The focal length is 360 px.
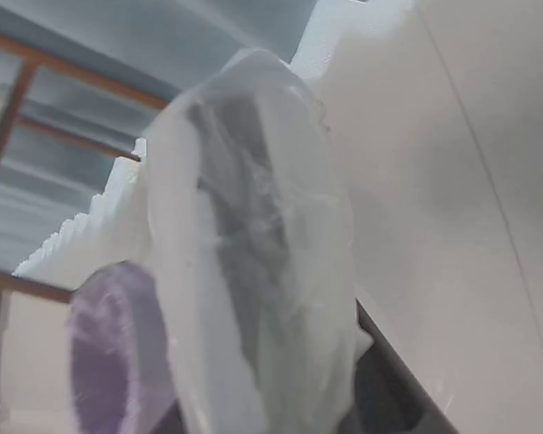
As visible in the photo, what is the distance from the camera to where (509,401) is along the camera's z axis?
0.975ft

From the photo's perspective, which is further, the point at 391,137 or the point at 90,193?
the point at 90,193

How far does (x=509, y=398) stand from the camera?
0.30 metres

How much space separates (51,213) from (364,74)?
4.315 ft

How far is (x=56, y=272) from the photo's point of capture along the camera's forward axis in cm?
154.4

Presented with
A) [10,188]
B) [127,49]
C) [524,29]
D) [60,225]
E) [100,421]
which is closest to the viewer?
[524,29]

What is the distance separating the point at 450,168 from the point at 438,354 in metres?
0.20

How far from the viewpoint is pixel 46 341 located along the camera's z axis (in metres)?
1.55

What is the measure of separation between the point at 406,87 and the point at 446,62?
6.3cm

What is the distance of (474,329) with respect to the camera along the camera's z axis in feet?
1.10

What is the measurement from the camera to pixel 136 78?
2.234 ft

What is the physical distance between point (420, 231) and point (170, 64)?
1.666ft

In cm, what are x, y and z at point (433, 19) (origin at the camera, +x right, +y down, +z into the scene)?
(21.4, -25.1, 39.4)

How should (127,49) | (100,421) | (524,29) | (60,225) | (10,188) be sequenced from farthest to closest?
(60,225) → (10,188) → (127,49) → (100,421) → (524,29)

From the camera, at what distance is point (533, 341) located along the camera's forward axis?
290 millimetres

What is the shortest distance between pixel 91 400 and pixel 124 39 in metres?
0.55

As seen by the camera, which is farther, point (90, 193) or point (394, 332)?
point (90, 193)

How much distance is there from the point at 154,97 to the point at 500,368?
72.1cm

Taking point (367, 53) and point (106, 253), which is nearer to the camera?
point (367, 53)

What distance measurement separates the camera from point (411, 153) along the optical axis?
41.1cm

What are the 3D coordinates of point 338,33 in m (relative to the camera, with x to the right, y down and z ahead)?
(0.107, -0.293, 0.524)

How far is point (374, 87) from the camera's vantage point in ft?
1.51

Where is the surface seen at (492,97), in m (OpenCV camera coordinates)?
(0.242, -0.120, 0.334)
